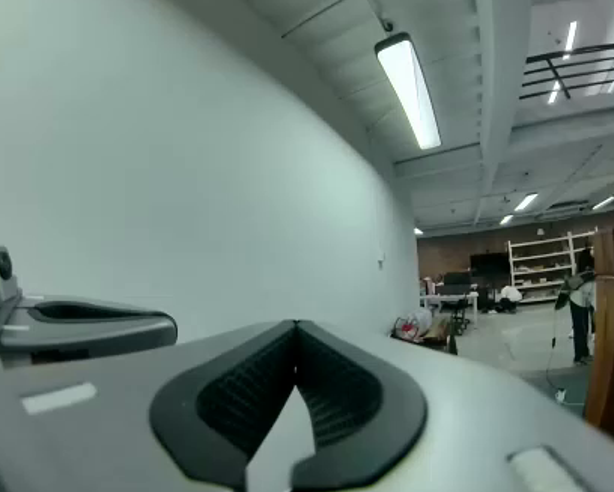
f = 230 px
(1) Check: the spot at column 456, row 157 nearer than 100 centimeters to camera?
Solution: no
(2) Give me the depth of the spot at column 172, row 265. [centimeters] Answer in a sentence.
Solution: The spot at column 172, row 265 lies at roughly 60.6 centimeters from the camera.
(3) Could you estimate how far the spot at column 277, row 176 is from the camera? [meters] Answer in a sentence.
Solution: From where the picture was taken, the spot at column 277, row 176 is about 0.983 meters away.
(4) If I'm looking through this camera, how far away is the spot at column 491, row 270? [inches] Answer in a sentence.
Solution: The spot at column 491, row 270 lies at roughly 143.6 inches from the camera.
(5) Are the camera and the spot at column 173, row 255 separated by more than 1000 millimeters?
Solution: no
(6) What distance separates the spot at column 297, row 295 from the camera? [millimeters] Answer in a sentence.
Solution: In this image, the depth of the spot at column 297, row 295 is roughly 1060 millimeters.
